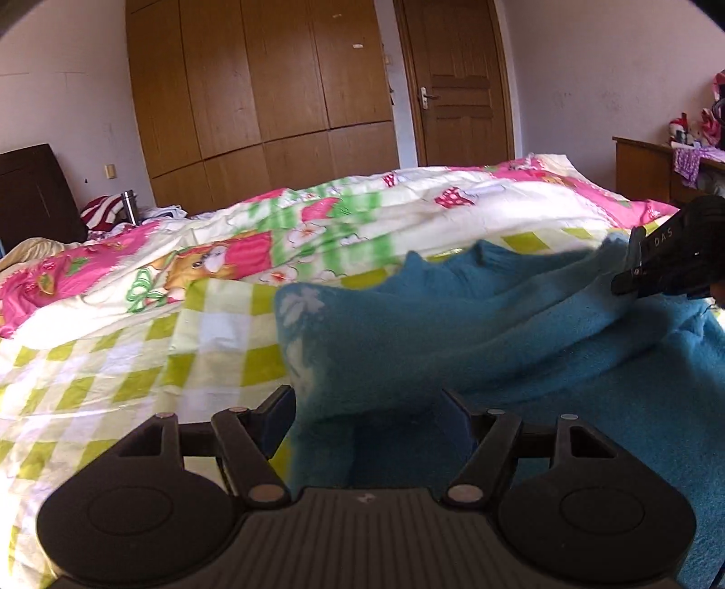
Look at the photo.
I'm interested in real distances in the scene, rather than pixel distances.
> What's the distance between the point at (153,123) and the point at (272,158)?
Going straight from the point at (153,123) to the point at (272,158) covers 2.9 feet.
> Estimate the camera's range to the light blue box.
I can't tell, because I don't see any light blue box.
> How far back from the lens is the point at (547,110)?
Seen from the camera, the point at (547,110) lies at a depth of 6.4 feet.
> Locate a door with one point.
(453,82)
> Work out how far the wooden wardrobe at (272,91) is from the camera's viewpoint.
The distance between the lens and the wooden wardrobe at (272,91) is 5.4 feet.
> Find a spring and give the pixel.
I can't see the spring here.
